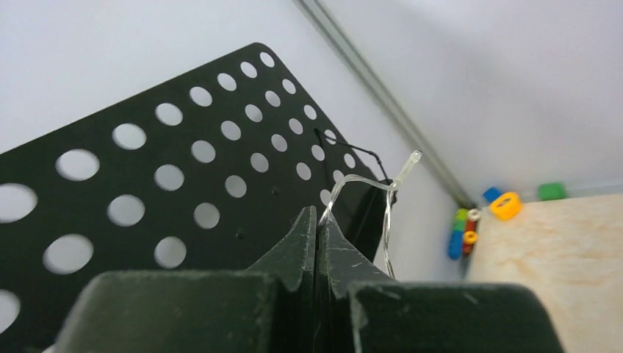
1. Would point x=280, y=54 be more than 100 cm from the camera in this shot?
No
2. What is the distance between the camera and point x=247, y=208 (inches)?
11.5 in
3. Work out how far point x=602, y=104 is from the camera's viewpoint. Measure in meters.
0.523 m
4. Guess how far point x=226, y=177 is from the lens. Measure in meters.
0.290 m
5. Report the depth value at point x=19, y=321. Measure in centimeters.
16.3 cm
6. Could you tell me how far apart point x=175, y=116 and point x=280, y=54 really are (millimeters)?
276 mm
